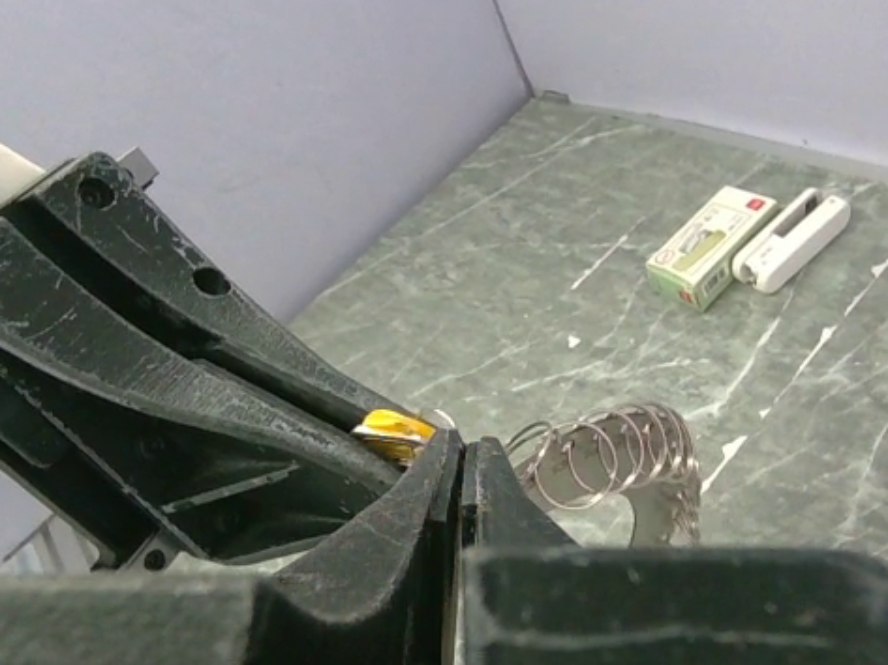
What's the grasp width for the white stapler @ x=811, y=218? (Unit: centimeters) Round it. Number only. 4
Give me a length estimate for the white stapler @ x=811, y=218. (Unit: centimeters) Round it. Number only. 10
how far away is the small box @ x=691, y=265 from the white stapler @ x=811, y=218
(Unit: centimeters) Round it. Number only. 11
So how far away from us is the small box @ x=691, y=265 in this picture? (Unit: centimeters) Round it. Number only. 61
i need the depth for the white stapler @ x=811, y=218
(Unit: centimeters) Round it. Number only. 61
